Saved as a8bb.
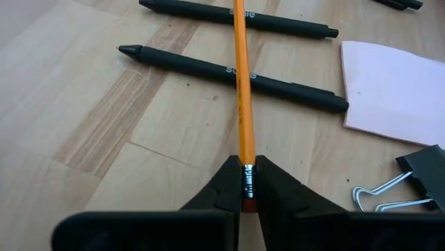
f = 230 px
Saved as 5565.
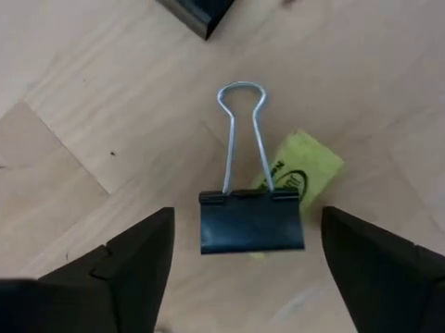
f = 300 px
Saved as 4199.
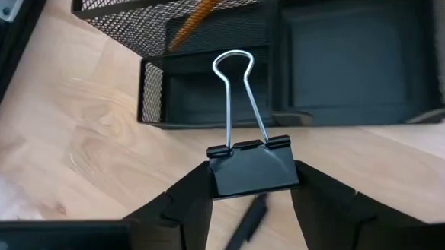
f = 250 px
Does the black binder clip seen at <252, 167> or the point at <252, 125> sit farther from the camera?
the point at <252, 125>
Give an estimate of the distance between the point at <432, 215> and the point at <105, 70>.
about 0.291 meters
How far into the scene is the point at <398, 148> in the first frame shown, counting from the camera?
about 0.128 meters
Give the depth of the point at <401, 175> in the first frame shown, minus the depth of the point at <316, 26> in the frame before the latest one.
0.027 meters
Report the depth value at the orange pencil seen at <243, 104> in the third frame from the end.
about 0.109 meters
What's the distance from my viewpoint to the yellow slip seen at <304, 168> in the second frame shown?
about 0.099 meters
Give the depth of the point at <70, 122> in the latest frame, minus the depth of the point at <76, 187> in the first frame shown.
0.158 meters
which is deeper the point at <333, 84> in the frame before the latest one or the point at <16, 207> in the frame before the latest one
the point at <16, 207> in the frame before the latest one
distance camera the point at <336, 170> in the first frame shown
about 0.117 meters
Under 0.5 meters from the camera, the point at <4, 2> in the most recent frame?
yes
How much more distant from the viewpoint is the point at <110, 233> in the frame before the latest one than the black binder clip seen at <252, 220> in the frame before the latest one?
about 0.021 meters
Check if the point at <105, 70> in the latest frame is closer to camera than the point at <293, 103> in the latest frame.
no
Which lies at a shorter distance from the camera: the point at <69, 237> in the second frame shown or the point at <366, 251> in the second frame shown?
the point at <366, 251> in the second frame shown
